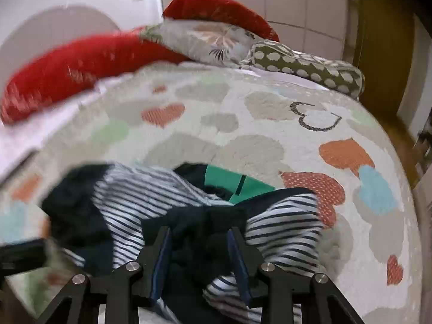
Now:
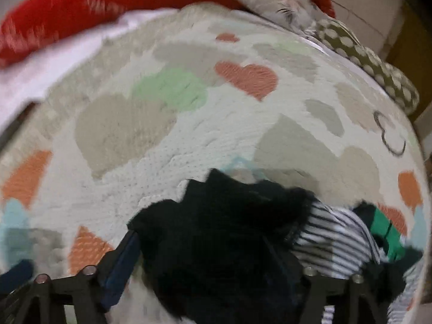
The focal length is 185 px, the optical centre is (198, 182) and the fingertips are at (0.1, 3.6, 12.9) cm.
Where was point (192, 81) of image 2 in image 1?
[123, 126]
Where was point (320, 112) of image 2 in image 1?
[216, 120]
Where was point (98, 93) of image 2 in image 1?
[72, 142]
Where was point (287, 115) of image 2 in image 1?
[181, 131]
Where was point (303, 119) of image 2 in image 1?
[195, 129]
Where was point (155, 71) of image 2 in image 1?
[105, 124]
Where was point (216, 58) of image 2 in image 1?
[145, 107]
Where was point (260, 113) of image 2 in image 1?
[160, 135]
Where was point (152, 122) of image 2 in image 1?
[96, 153]
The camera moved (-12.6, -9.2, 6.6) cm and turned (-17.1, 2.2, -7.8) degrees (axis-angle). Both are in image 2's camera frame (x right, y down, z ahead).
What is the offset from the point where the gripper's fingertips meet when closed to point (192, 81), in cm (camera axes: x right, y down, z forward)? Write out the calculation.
In image 1: (123, 126)
Lens distortion: too large to triangulate
Depth ~ 20.7 cm
Right of the camera ~ -0.8 cm
Down from the camera ~ -12.7 cm
From the fingertips = (right, down, depth) - fingertips = (-0.8, -12.7, 20.7) - (0.1, 3.6, 12.9) = (-0.9, -16.3, 7.8) cm
Between the fingers? no
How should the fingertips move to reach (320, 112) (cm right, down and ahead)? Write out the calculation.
In image 1: (216, 120)
Lens distortion: too large to triangulate
Depth ~ 19.7 cm
Right of the camera ~ 16.7 cm
Down from the camera ~ -9.6 cm
From the fingertips = (right, down, depth) - fingertips = (16.7, -9.6, 19.7) - (0.1, 3.6, 12.9) = (16.6, -13.2, 6.8) cm
Between the fingers? no
